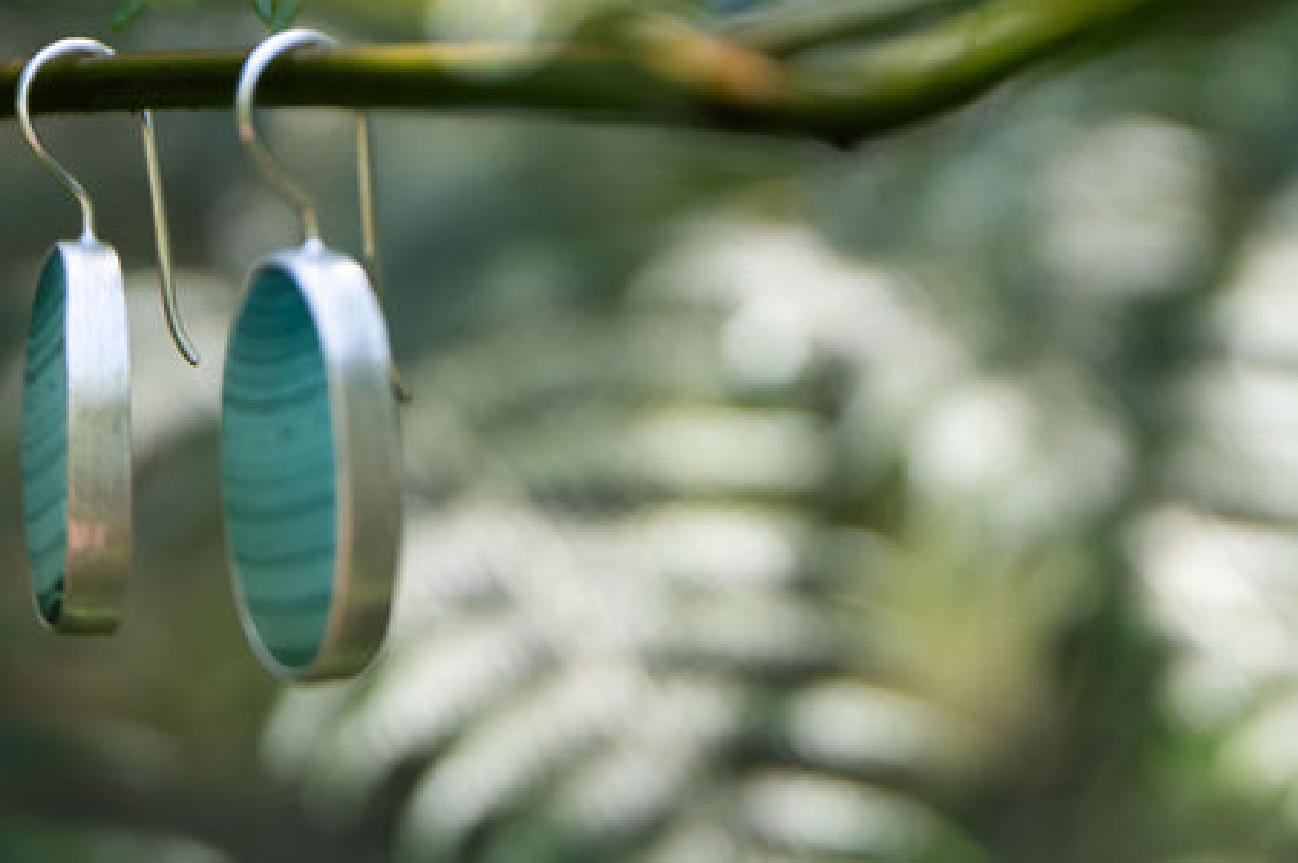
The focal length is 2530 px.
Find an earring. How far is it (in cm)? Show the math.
Location: (312, 432)
Edge pixels: (295, 30), (318, 674)
Span in pixels = √((318 - 295)² + (674 - 30)²) = 644 px
True span ≈ 4.0 cm
Distance from the camera = focal length · true span / span in pixels = 2530 · 4.0 / 644 = 15.7 cm
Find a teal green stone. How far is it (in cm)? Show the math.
Location: (280, 470)
Edge pixels: (269, 268), (289, 668)
Span in pixels = √((289 - 269)² + (668 - 268)²) = 400 px
True span ≈ 2.5 cm
Distance from the camera = focal length · true span / span in pixels = 2530 · 2.5 / 400 = 15.8 cm
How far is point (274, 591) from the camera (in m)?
0.161
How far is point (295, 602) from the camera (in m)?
0.159
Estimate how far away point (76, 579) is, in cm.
15.8
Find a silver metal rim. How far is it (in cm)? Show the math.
Location: (352, 458)
Edge pixels: (341, 257), (346, 671)
Span in pixels = √((346 - 341)² + (671 - 257)²) = 414 px
True span ≈ 2.5 cm
Distance from the camera = focal length · true span / span in pixels = 2530 · 2.5 / 414 = 15.3 cm
